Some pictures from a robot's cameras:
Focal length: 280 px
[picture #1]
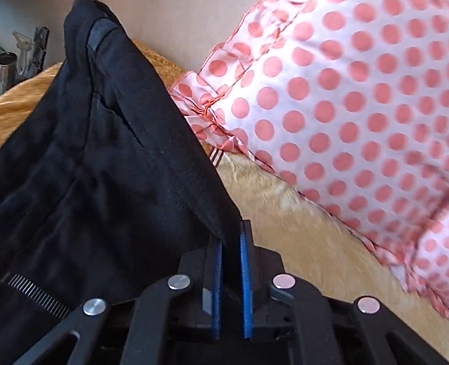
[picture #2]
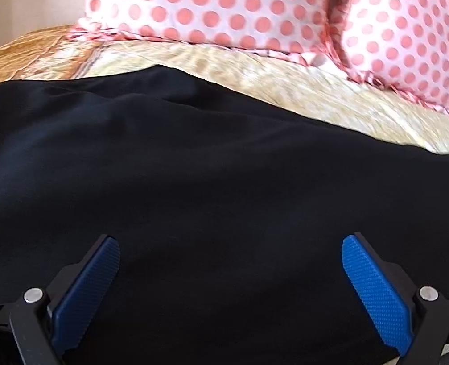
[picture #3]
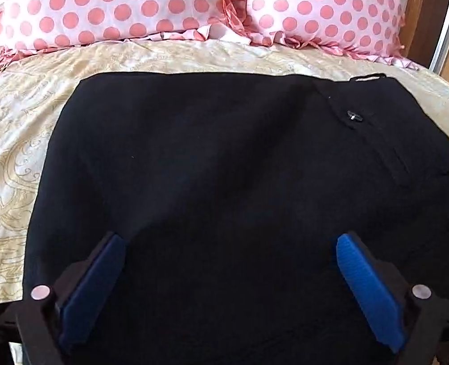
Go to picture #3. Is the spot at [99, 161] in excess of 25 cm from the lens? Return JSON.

{"result": false}

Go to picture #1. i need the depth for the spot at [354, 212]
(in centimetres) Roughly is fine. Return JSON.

{"result_cm": 38}

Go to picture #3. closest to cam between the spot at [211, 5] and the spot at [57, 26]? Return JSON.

{"result": "spot at [57, 26]"}

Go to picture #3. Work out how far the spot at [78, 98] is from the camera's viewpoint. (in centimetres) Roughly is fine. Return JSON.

{"result_cm": 17}

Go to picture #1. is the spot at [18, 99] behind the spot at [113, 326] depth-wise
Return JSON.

{"result": true}

